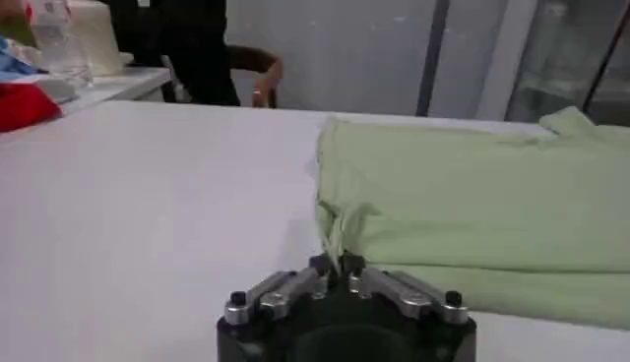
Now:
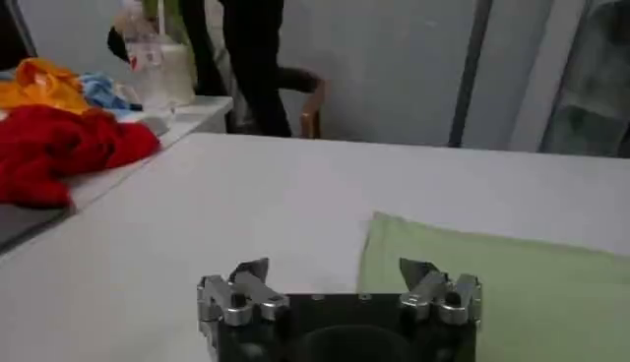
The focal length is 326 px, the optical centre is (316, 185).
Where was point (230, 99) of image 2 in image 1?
[167, 71]
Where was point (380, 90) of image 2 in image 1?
[343, 72]
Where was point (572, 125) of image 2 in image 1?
[532, 105]
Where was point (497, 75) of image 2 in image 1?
[460, 57]
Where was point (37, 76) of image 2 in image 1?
out of view
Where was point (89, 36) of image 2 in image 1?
out of view
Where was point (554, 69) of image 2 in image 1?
[514, 49]
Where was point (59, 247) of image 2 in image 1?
out of view
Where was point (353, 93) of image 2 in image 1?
[315, 76]
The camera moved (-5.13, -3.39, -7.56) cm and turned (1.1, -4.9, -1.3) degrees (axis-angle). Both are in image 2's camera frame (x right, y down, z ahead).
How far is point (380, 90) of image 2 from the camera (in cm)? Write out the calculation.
Match in image 1: (343, 72)
Lens distortion: small
With the camera's turn undone = (343, 72) rotated by (-1.1, 4.9, 1.3) degrees = (374, 79)
Parallax in y = 79 - 90 = -11 px
Pixels from centre = 79 - 185 = -106 px
Depth = (focal length * move down - pixels from centre * move ahead) / parallax = (326 * (-3.39) - (-106) * (-7.56)) / (-11) = (-1105.14 - 801.36) / (-11) = -1906.5 / (-11) = 173.3 cm
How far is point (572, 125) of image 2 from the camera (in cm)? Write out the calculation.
Match in image 1: (532, 105)
Lens distortion: small
With the camera's turn undone = (532, 105) rotated by (-1.1, 4.9, 1.3) degrees = (575, 112)
Parallax in y = 112 - 125 = -13 px
Pixels from centre = 112 - 185 = -73 px
Depth = (focal length * move down - pixels from centre * move ahead) / parallax = (326 * (-3.39) - (-73) * (-7.56)) / (-13) = (-1105.14 - 551.88) / (-13) = -1657.02 / (-13) = 127.5 cm
